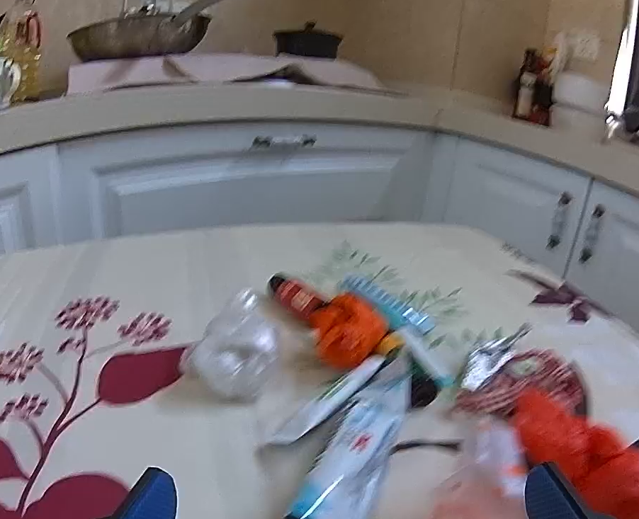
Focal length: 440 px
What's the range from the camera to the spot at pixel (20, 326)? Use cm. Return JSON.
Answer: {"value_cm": 30.1}
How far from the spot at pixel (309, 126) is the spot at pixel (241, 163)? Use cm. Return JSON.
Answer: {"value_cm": 14.6}
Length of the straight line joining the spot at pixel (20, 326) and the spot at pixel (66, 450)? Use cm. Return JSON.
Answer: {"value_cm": 16.7}
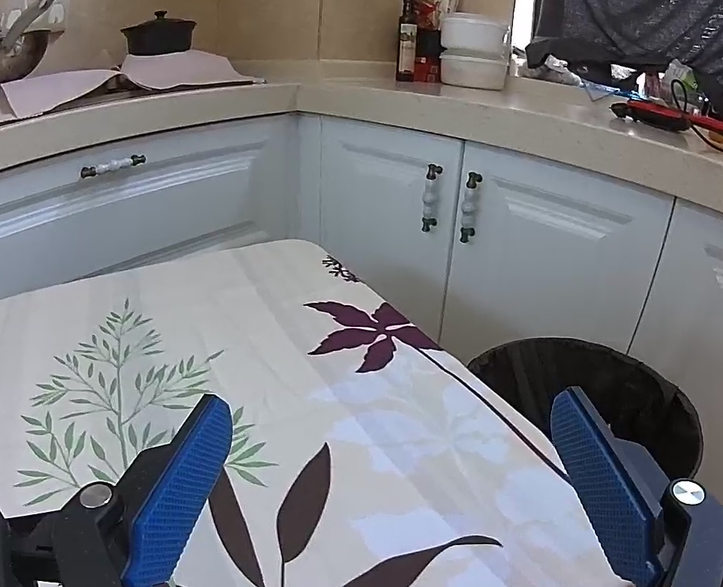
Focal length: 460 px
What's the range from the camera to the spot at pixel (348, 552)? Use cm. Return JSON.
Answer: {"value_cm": 22.1}
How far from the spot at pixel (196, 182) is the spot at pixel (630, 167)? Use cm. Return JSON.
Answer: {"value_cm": 71.9}
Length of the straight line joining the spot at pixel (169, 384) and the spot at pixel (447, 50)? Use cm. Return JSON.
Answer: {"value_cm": 104.8}
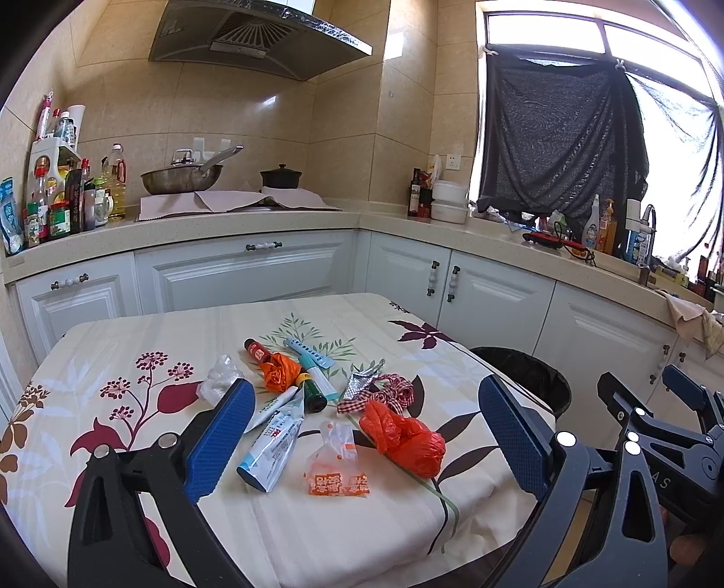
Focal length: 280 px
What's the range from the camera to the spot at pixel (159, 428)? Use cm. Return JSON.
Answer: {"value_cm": 21.9}
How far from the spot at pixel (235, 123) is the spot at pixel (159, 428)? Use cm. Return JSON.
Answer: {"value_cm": 131.6}
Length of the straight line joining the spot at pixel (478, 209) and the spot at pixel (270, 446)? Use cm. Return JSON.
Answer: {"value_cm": 130.4}
